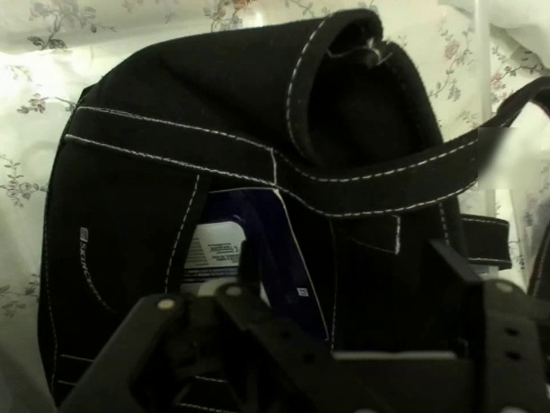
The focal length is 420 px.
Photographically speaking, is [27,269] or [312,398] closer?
[312,398]

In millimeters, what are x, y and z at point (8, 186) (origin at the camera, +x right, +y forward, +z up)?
(-258, 404, 20)

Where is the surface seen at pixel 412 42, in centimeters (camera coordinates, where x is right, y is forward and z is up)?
(16.8, 52.1, 20.2)

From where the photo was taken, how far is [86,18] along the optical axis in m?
0.40

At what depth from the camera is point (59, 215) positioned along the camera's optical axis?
1.012 feet

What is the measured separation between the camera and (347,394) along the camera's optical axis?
0.07 metres

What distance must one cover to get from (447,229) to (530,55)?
0.48 m

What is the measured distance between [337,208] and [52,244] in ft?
0.76

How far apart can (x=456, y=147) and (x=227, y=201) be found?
0.13m

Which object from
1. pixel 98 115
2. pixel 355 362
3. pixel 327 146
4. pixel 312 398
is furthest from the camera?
pixel 98 115

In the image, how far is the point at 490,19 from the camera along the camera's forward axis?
0.53 meters

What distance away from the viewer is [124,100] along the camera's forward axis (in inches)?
10.28

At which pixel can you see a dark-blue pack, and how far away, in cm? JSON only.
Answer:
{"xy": [268, 218], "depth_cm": 25.0}

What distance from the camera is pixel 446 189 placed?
206 mm

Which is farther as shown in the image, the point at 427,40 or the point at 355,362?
the point at 427,40

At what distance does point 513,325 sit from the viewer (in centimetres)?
9.8

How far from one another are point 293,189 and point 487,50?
1.533ft

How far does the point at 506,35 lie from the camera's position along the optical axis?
55.5 cm
